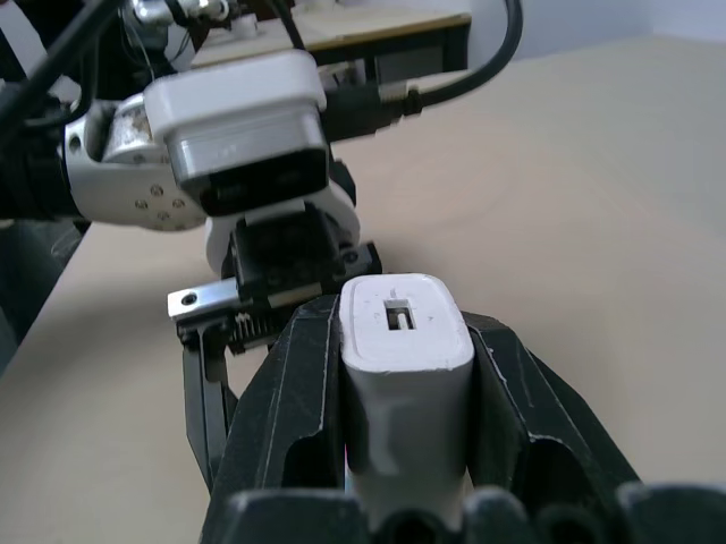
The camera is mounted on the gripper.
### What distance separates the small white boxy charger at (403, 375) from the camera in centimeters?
6.8 cm

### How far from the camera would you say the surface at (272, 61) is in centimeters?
11.5 cm

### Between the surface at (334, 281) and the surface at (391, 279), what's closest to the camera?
The surface at (391, 279)

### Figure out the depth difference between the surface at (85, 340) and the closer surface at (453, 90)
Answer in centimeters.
10.8 cm

